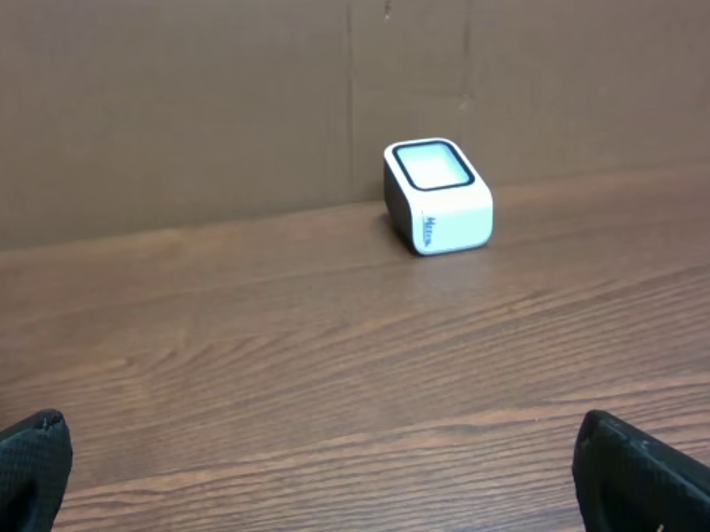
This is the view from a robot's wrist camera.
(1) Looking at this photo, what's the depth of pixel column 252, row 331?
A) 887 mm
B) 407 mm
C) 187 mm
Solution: B
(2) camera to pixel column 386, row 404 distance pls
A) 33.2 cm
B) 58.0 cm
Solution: A
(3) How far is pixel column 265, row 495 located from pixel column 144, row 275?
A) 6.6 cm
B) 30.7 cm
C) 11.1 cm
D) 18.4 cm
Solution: B
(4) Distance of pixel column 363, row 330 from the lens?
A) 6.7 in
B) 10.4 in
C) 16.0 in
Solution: C
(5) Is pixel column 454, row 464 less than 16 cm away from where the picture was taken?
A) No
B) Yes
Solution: A
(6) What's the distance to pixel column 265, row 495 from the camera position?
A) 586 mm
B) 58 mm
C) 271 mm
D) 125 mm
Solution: C
